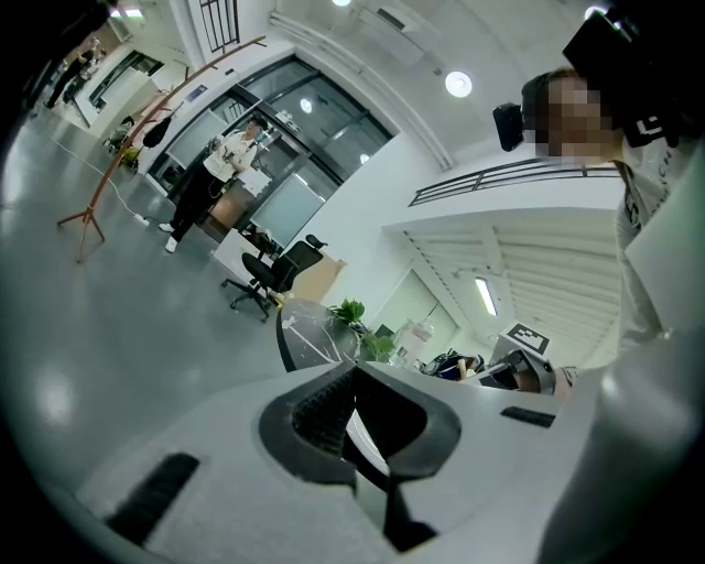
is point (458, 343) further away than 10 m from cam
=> Nope.
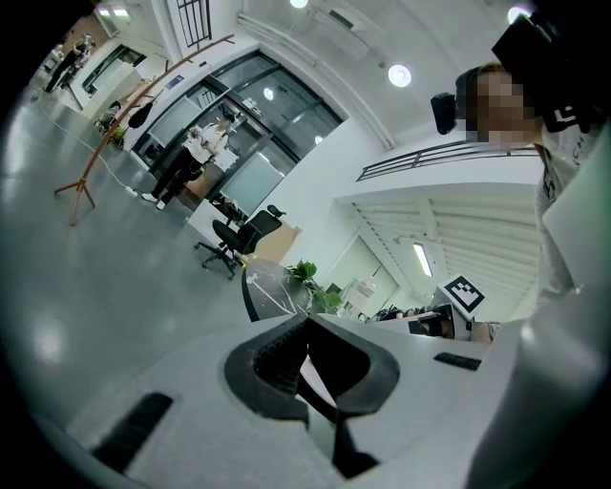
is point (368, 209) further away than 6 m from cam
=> Nope.
